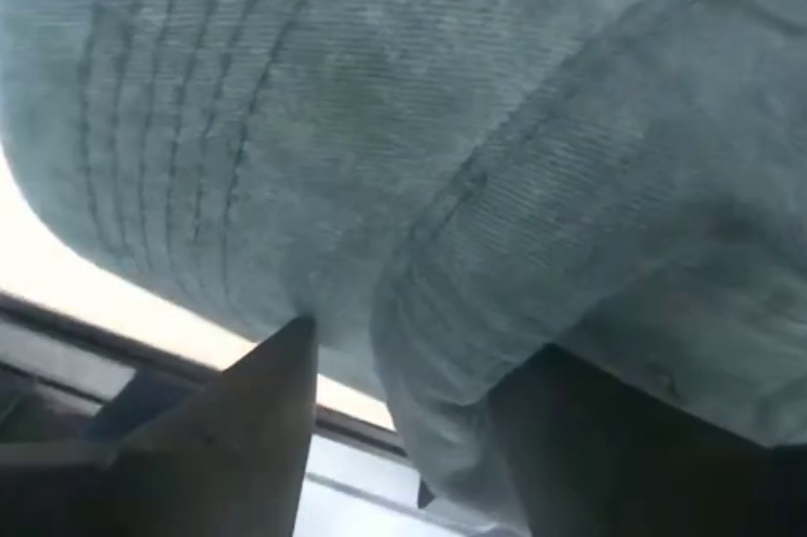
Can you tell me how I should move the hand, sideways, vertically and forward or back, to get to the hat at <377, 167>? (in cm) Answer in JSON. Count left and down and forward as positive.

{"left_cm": 0.7, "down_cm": -3.7, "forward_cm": -0.7}

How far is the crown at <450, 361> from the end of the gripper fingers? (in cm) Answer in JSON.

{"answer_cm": 1.6}

